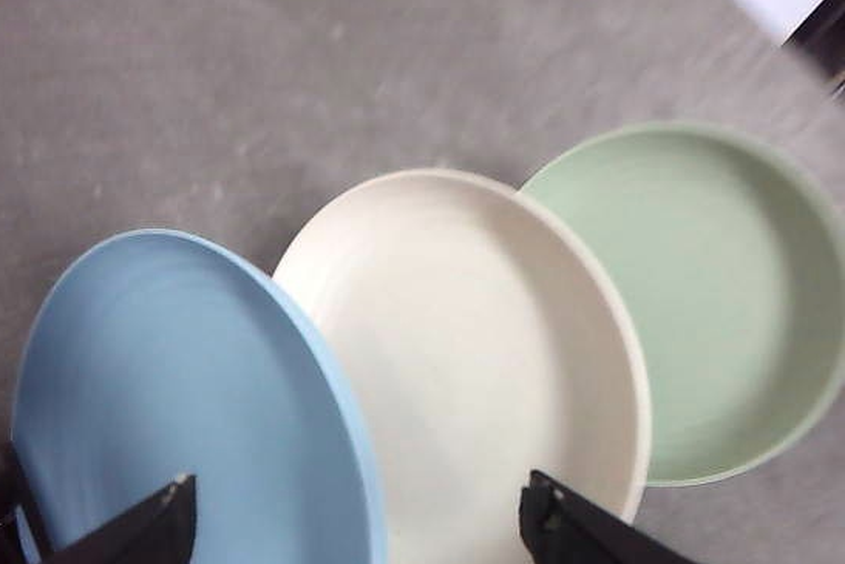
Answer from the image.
The pale green plate at x=716, y=238 needs to end up where the blue plate at x=170, y=362 is; how far left/right, up/down and forward/back should it go by the camera's axes? [cm] Count right and down and forward as positive.
(-27.4, 6.8, -10.8)

Toward which side of the frame must the cream-white plate at x=476, y=326 be moved to get to the blue plate at x=170, y=362? Say left or right.
left

gripper goes 24 centimetres forward, fingertips past the cream-white plate at x=476, y=326? True or false?
true

If the pale green plate at x=716, y=238 is your reference, is the cream-white plate at x=476, y=326 up or down in this image?
down

